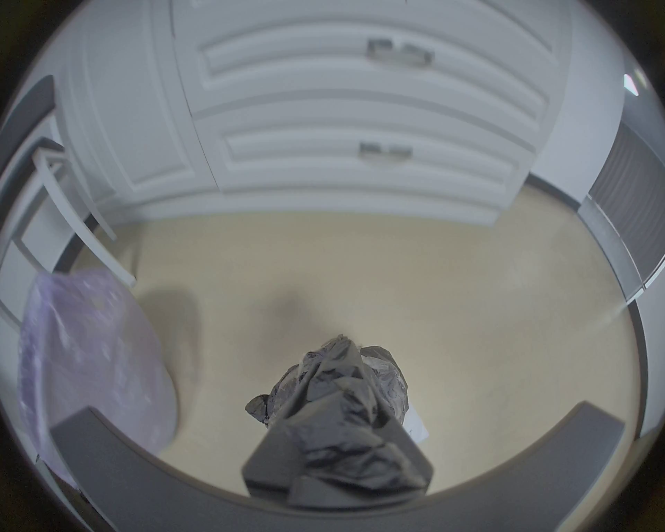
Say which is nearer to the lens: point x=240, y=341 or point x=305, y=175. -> point x=240, y=341
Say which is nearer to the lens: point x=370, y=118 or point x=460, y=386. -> point x=460, y=386
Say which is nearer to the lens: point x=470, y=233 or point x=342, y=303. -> point x=342, y=303
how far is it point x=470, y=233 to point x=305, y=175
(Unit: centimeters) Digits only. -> 47.6
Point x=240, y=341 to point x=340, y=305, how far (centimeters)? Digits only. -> 18.3
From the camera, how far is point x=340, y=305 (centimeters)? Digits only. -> 31.0
